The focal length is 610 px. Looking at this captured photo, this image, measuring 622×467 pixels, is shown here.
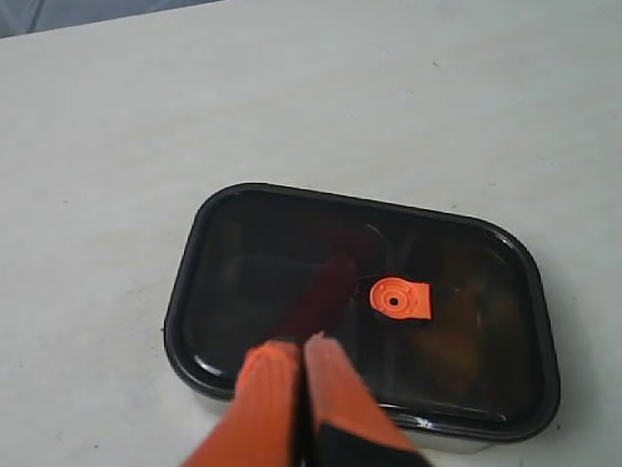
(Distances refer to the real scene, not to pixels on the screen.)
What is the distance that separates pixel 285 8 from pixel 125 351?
0.453 metres

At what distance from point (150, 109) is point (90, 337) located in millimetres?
234

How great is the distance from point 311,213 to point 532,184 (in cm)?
24.6

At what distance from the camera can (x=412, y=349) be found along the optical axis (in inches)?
15.67

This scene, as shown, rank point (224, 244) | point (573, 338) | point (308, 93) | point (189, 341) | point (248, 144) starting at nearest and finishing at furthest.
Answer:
point (189, 341), point (224, 244), point (573, 338), point (248, 144), point (308, 93)

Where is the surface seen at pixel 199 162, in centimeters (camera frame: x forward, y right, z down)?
(52.0, -9.5, -6.1)

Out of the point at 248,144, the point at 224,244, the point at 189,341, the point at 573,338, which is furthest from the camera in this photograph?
the point at 248,144

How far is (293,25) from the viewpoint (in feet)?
2.218

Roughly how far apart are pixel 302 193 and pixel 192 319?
121 millimetres

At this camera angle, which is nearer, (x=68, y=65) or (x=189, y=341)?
(x=189, y=341)

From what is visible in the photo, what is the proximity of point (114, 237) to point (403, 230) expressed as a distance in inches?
8.37

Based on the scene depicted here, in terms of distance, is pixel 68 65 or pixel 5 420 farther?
pixel 68 65

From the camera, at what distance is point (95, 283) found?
43.0cm

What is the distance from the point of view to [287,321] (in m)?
0.421

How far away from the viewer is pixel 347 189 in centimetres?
52.6

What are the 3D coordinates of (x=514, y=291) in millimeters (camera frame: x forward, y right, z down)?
(416, 136, 38)

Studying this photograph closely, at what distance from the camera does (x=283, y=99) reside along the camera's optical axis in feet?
1.939

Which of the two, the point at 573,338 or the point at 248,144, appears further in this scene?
the point at 248,144

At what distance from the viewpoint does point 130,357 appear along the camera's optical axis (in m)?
0.400

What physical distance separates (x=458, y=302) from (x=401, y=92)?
26.9 cm

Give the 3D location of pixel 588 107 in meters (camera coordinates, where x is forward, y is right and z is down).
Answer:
(0.655, 0.290, -0.132)

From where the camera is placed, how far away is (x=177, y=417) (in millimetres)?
380

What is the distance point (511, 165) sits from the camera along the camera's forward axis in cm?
57.6
